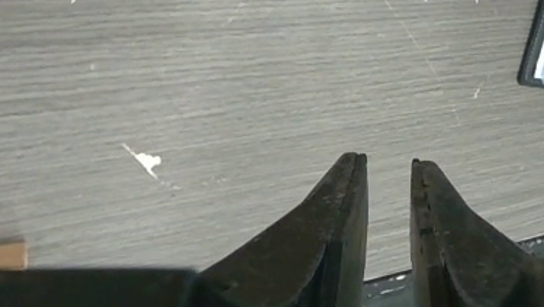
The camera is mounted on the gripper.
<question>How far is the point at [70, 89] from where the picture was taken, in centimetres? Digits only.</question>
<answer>29.8</answer>
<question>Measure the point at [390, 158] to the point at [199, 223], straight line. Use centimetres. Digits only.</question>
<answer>11.2</answer>
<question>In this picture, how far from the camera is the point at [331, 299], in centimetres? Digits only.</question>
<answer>8.0</answer>
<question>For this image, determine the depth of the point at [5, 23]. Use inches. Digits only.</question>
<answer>11.0</answer>
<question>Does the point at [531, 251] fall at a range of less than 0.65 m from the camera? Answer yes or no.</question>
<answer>yes</answer>
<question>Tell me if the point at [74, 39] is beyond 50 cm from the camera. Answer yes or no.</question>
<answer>no</answer>
